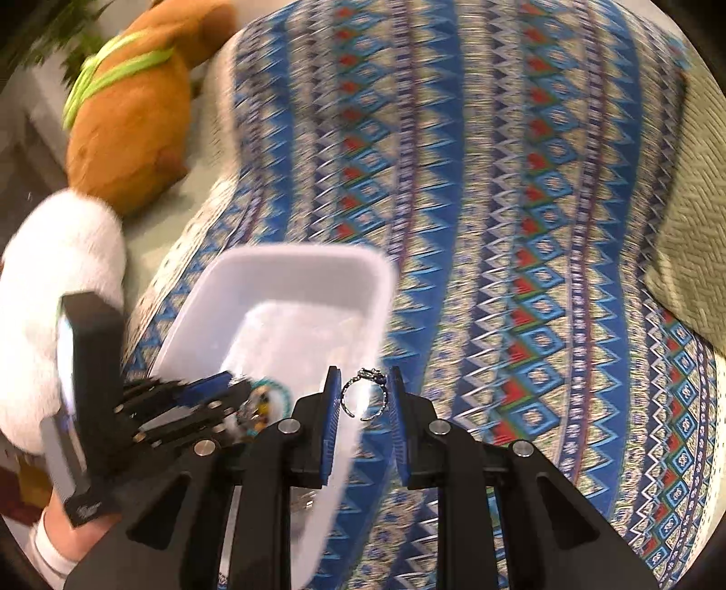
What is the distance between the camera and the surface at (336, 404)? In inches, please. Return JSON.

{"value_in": 3.8}

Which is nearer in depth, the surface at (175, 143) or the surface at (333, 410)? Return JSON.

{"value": "surface at (333, 410)"}

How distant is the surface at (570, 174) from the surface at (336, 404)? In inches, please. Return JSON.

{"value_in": 12.1}

